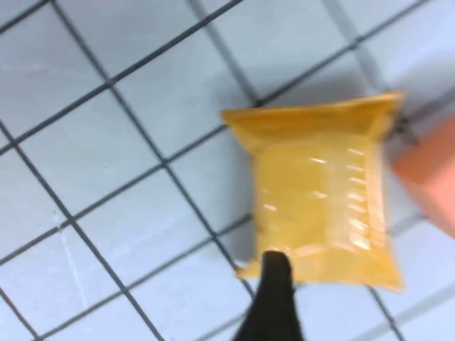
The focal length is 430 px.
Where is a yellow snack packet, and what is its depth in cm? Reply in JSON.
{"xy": [320, 192], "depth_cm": 16.9}
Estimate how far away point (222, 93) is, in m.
0.186
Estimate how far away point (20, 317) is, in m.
0.205
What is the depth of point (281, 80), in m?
0.185
